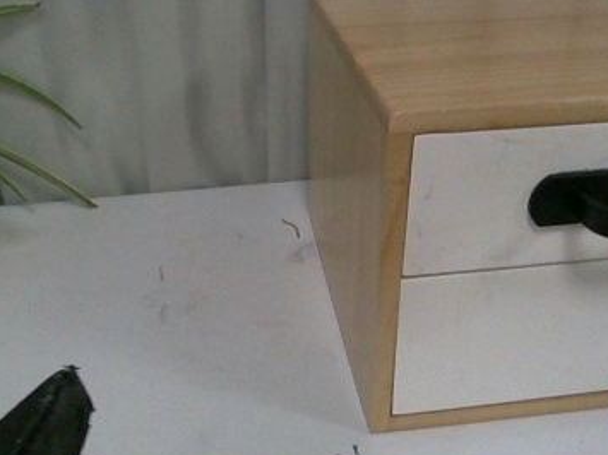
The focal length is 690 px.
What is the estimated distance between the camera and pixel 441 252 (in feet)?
1.13

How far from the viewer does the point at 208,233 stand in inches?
23.95

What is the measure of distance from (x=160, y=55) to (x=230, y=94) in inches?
2.89

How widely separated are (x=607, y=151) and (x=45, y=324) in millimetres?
393

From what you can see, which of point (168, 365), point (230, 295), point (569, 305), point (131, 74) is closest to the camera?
point (569, 305)

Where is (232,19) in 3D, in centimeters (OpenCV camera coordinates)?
(-6.2, -18.0, 58.5)

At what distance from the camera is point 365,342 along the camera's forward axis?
40.3 cm

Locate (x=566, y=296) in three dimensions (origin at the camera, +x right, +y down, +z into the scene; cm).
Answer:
(14.0, 3.7, 37.3)

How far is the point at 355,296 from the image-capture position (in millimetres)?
423

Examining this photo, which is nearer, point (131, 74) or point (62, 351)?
point (62, 351)

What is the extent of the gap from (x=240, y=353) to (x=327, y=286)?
0.10 meters

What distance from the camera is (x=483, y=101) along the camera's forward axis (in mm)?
311

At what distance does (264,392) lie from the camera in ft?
1.46

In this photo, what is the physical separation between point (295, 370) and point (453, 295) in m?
0.15

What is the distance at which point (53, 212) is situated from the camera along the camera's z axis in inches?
25.10

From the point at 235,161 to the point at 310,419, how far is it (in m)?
0.31

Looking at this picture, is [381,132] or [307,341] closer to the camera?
[381,132]

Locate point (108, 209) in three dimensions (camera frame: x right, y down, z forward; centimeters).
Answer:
(-18.7, -1.7, 64.4)

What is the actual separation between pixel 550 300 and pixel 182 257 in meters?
0.31

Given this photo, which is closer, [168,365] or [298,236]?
[168,365]

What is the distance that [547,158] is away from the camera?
32.4cm

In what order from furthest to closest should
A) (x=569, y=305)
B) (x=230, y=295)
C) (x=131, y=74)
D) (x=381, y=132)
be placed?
1. (x=131, y=74)
2. (x=230, y=295)
3. (x=569, y=305)
4. (x=381, y=132)

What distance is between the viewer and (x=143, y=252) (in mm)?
584
